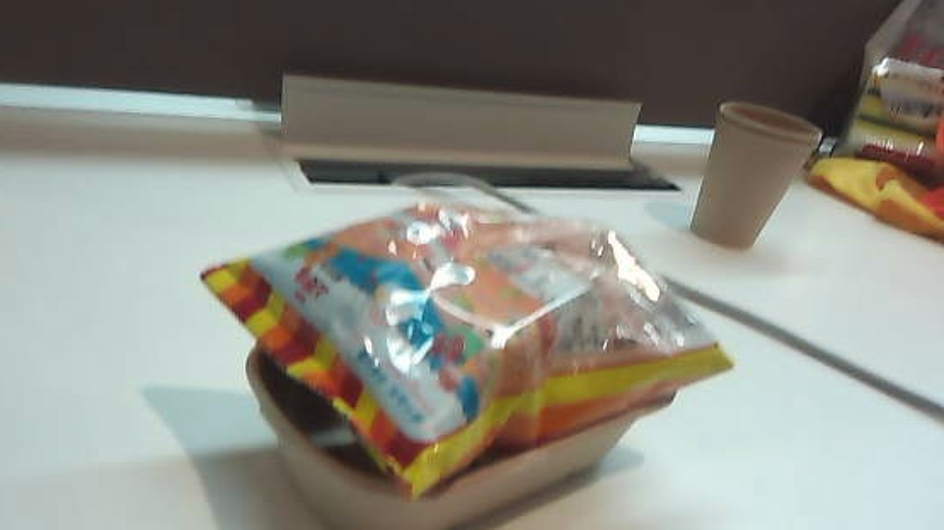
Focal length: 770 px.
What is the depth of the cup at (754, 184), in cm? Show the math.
True span ≈ 11.4 cm
Edges: (738, 247), (773, 110)
Span in the image = √((773 − 738)² + (247 − 110)²) = 141 px
Depth = focal length × true span / span in the image = 770 × 11.4 / 141 = 62.3 cm
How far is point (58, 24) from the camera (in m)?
0.583
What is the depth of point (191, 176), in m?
0.571
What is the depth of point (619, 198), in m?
0.701
